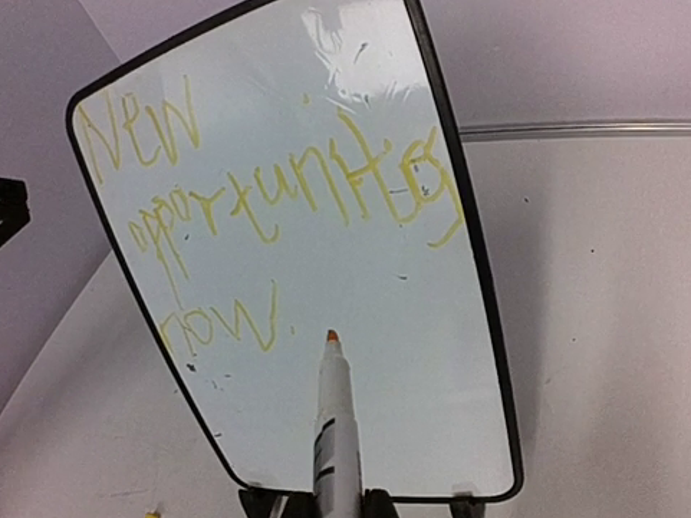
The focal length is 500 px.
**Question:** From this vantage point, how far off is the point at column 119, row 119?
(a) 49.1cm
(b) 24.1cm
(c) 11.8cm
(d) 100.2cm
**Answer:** b

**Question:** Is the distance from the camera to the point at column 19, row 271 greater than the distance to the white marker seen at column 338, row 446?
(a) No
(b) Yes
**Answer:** b

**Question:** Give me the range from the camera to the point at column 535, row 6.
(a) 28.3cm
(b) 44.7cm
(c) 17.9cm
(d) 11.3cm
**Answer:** b

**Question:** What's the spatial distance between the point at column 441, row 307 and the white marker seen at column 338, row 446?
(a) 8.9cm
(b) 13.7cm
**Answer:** b

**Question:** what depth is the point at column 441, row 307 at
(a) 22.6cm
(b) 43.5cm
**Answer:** a

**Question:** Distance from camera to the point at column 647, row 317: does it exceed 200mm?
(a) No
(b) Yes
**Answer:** b

